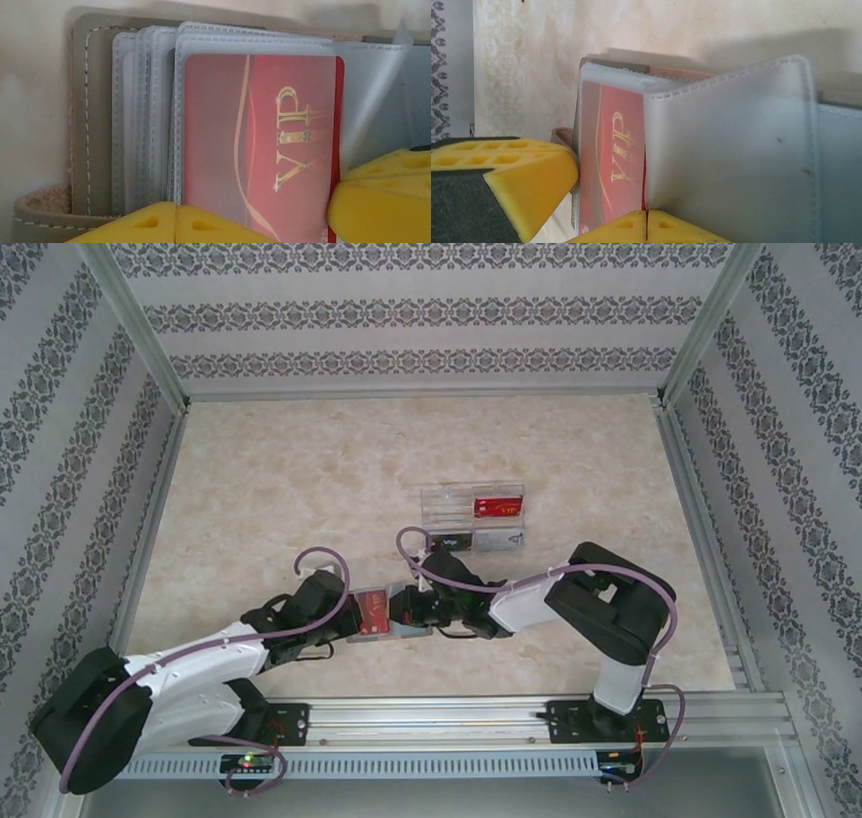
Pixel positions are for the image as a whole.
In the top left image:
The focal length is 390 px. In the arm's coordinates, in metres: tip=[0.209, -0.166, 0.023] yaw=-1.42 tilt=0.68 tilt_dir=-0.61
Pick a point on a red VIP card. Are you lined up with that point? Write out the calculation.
Red VIP card: at (257, 139)
Going straight down, the gripper lands at: (151, 209)
Offset right in the image ≈ 0.024 m
Offset up in the image ≈ 0.020 m
Image right, in the arm's axes = (cos(yaw), sin(yaw)) = (cos(-1.42), sin(-1.42)) = (0.150, -0.989)
Image up, in the arm's axes = (-sin(yaw), cos(yaw)) = (0.989, 0.150)
Move = offset right * image right + offset up * image up = 0.024 * (0.150, -0.989) + 0.020 * (0.989, 0.150) = (0.023, -0.021) m
Target = tip + move = (0.209, -0.166) + (0.023, -0.021) = (0.232, -0.187) m
Distance to move = sqrt(0.023^2 + (-0.021)^2) = 0.031 m
Lined up (within 0.02 m)? 0.031 >= 0.02, so no
